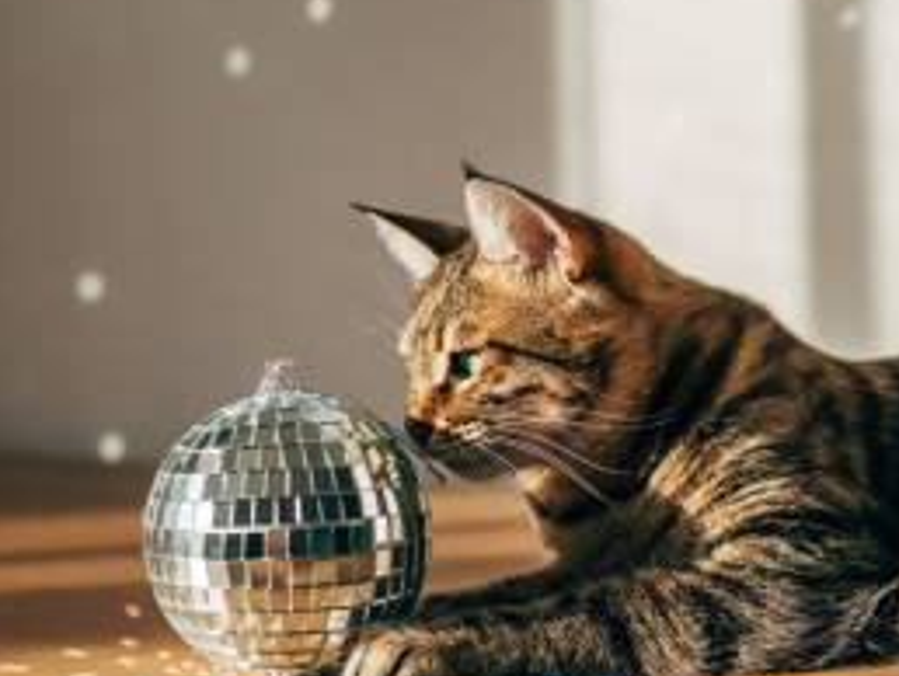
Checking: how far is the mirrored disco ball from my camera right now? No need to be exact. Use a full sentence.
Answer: Relative to the camera, the mirrored disco ball sits at a depth of 956 millimetres.
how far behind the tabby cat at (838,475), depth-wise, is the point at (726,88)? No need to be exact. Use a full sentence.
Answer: Behind the tabby cat at (838,475), at a greater camera distance, sits the point at (726,88), by 304 millimetres.
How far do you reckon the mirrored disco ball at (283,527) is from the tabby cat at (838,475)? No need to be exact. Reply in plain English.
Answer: Straight-line distance, the mirrored disco ball at (283,527) to the tabby cat at (838,475): 188 millimetres.
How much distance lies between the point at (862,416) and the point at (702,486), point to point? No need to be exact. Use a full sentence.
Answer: The 3D distance between the point at (862,416) and the point at (702,486) comes to 68 millimetres.
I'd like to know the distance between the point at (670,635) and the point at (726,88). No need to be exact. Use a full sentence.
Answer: Between the point at (670,635) and the point at (726,88), the distance is 406 millimetres.
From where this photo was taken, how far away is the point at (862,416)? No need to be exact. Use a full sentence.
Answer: The distance between the lens and the point at (862,416) is 1096 millimetres.
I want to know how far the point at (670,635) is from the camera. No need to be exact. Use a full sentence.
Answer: In camera coordinates, the point at (670,635) has a depth of 1006 millimetres.
